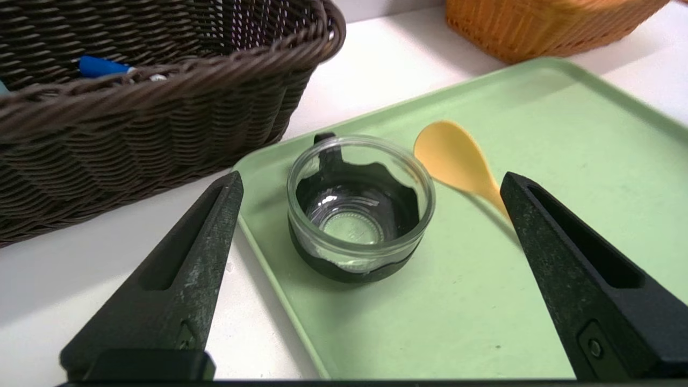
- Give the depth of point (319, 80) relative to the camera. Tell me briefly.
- Roughly 32.9cm from the viewpoint.
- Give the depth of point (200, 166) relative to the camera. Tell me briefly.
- Roughly 22.4cm from the viewpoint.
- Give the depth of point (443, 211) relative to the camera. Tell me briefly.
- Roughly 23.7cm from the viewpoint.
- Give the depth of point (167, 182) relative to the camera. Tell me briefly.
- Roughly 22.0cm from the viewpoint.
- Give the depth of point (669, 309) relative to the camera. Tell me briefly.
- Roughly 6.8cm from the viewpoint.
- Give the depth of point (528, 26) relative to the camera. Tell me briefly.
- Roughly 33.1cm from the viewpoint.
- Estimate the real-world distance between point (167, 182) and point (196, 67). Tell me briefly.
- That's roughly 9.6cm.
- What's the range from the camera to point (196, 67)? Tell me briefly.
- I'd say 15.1cm.
